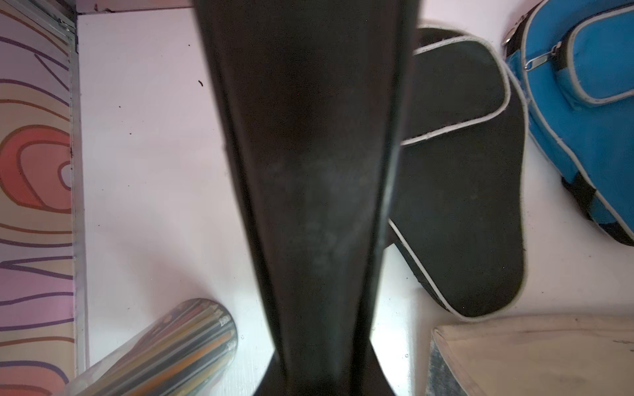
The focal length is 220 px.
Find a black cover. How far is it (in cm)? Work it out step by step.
Location: (456, 213)
Edges: (456, 314), (459, 38)
Span in pixels = √((459 - 456)² + (314 - 38)²) = 276 px
Physical span ≈ 26.0 cm
Depth = focal length × physical span / span in pixels = 220 × 26.0 / 276 = 20.7 cm
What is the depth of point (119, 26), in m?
0.258
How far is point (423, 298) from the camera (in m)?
0.248
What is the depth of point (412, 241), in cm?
22.8
